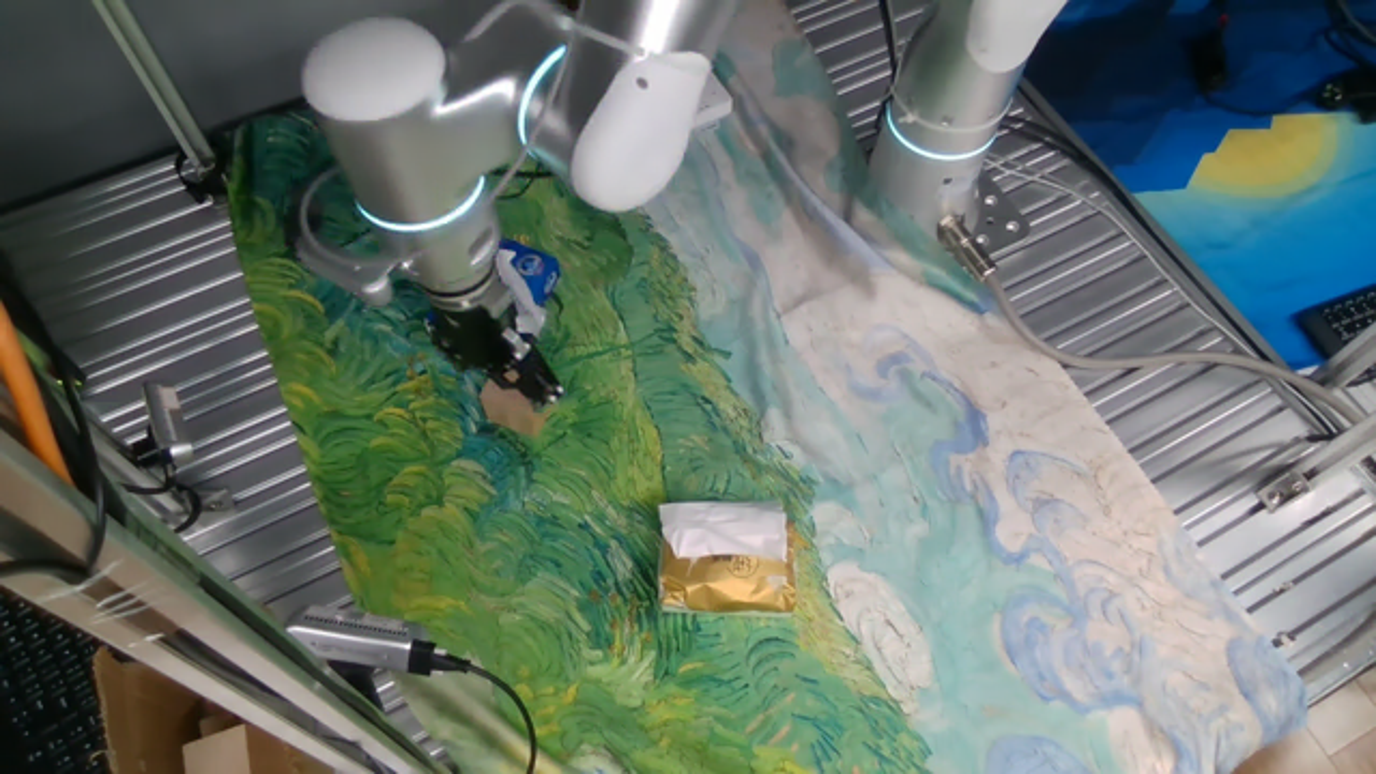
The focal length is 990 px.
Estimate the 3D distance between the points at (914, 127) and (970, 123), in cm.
6.0
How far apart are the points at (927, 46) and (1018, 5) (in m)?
0.115
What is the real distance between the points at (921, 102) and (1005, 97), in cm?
8.4
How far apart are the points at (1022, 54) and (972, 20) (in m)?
0.089
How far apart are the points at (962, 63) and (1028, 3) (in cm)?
8.8
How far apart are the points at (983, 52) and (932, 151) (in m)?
0.147
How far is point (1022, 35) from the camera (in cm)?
93.3
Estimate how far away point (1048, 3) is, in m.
0.908
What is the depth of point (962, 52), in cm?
95.6
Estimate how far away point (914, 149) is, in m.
1.084
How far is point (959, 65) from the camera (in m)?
0.969
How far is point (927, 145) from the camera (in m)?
1.070
